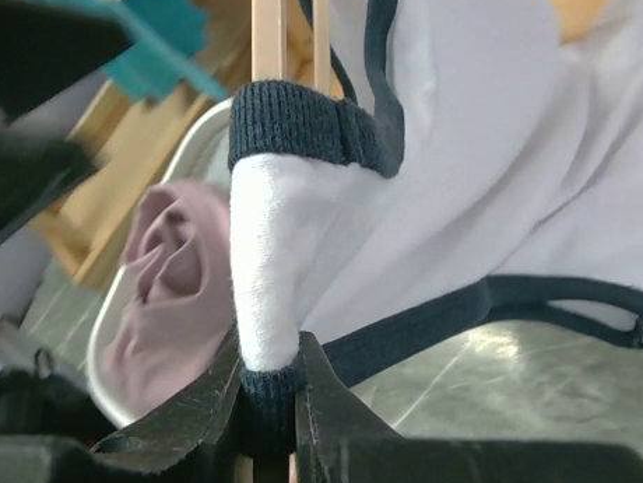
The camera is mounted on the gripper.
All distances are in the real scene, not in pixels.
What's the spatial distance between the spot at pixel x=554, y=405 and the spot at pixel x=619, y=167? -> Best guess: 184 millimetres.
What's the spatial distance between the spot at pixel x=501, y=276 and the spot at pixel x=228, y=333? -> Best guess: 260 millimetres.
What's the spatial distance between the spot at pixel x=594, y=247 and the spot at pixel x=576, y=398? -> Best guess: 153 millimetres.
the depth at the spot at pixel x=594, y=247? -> Maybe 314 millimetres.
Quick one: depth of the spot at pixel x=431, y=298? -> 222 millimetres.
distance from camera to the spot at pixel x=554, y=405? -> 416 millimetres.
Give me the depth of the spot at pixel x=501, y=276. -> Somewhere near 271 millimetres.
